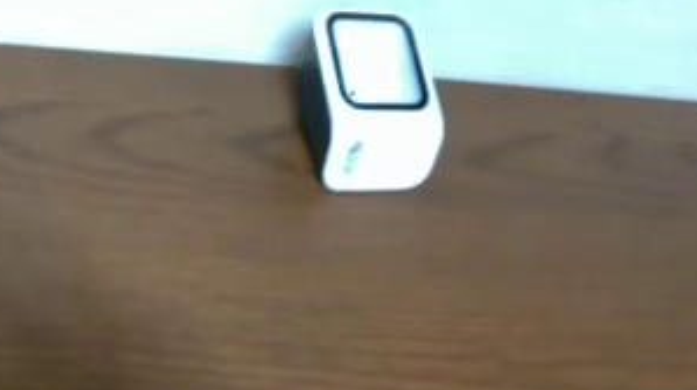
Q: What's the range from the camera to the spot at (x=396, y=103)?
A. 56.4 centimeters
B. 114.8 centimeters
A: A
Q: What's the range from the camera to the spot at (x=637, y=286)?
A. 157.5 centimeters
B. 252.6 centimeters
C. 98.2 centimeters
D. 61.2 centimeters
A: D
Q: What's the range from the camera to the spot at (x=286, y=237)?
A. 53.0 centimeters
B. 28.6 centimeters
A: A
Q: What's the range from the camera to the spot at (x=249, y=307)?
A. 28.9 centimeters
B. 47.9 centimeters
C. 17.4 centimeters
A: B
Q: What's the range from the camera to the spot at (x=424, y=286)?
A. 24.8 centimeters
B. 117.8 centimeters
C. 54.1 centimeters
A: C
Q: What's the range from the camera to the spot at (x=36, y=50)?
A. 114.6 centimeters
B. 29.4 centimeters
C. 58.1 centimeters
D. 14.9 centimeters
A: C
